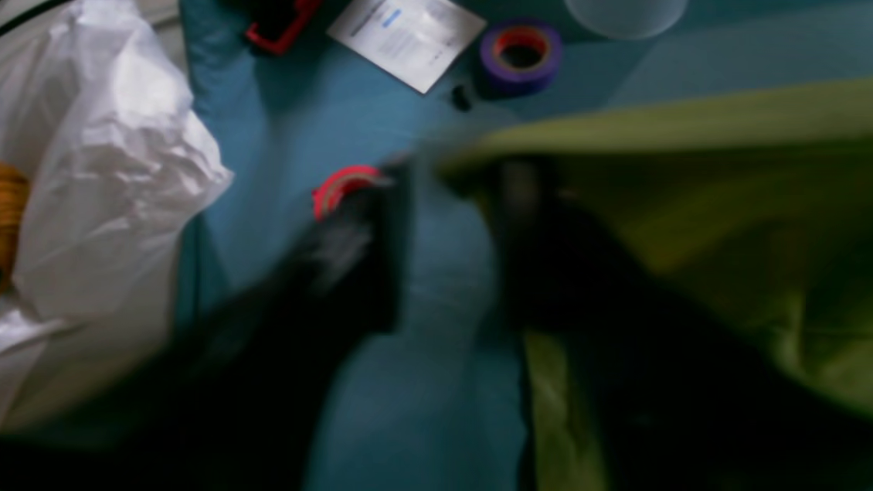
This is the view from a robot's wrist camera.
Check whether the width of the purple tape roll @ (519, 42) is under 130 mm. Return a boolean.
true
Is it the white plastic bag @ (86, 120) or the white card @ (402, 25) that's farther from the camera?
the white card
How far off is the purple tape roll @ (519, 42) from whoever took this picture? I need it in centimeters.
28.3 cm
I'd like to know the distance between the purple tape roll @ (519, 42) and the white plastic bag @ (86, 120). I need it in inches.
9.4 in
